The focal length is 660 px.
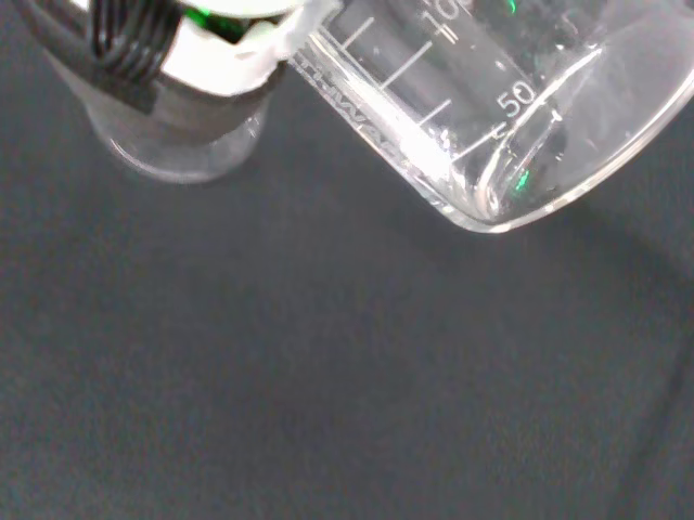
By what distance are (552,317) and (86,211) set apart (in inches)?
7.26

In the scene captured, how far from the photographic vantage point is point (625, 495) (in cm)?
26.1

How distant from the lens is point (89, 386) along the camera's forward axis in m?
0.223

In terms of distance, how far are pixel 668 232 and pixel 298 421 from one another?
0.184 meters

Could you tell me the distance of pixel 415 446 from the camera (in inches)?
9.66

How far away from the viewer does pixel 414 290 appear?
26.0 cm

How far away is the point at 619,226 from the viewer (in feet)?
0.953

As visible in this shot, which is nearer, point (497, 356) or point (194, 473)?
point (194, 473)

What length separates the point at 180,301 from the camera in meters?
0.237

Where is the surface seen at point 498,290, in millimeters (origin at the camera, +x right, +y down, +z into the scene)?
(60, 12, 269)

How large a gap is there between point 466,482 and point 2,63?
0.228 meters

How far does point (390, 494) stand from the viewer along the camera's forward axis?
0.239 m

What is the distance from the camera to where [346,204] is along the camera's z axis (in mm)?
262

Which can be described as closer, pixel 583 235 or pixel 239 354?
pixel 239 354

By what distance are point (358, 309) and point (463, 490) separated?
0.077 meters

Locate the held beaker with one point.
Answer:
(488,108)

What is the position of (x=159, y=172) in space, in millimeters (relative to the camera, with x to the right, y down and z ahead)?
(-70, -32, 243)
